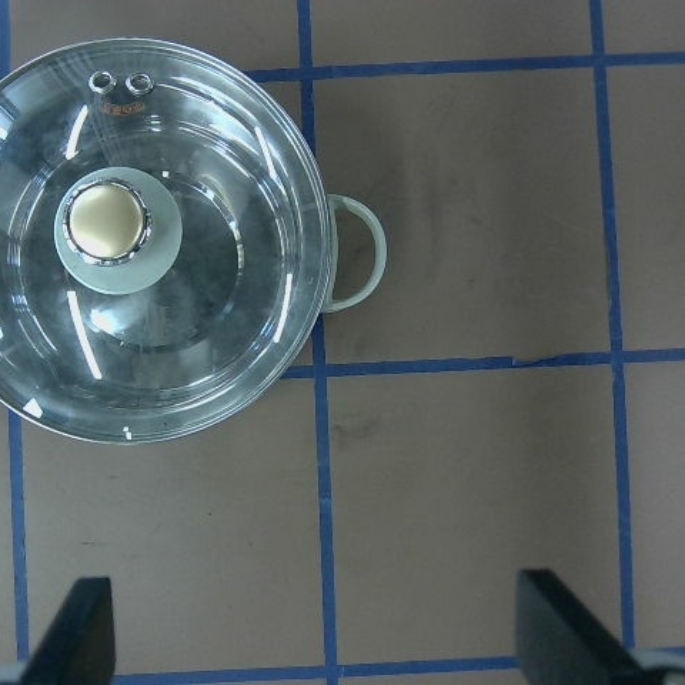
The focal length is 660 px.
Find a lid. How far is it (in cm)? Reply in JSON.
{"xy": [129, 227], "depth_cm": 33.0}
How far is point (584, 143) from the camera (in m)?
0.528
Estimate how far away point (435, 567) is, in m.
0.525
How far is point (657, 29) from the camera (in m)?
0.528
